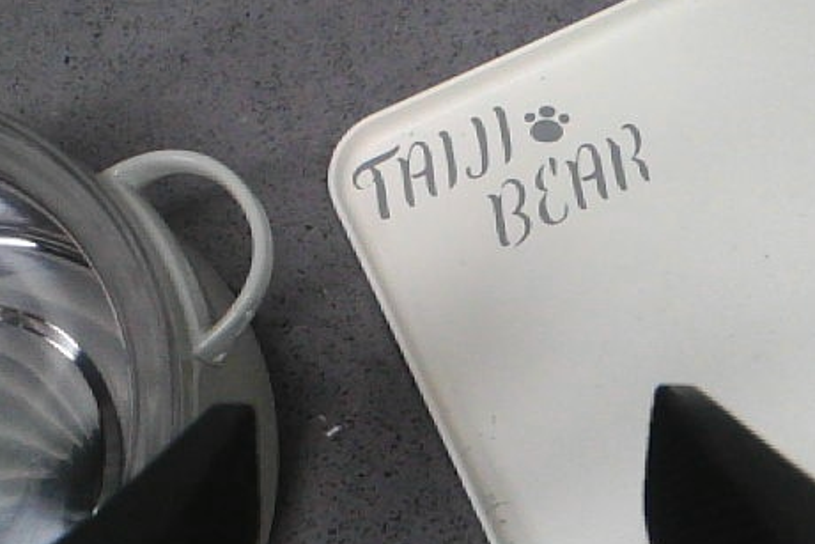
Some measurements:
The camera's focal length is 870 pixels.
- Distance, please: fingertips to the tray. (Unit: centimeters) Roughly is fine. Leave out the unit.
= 31
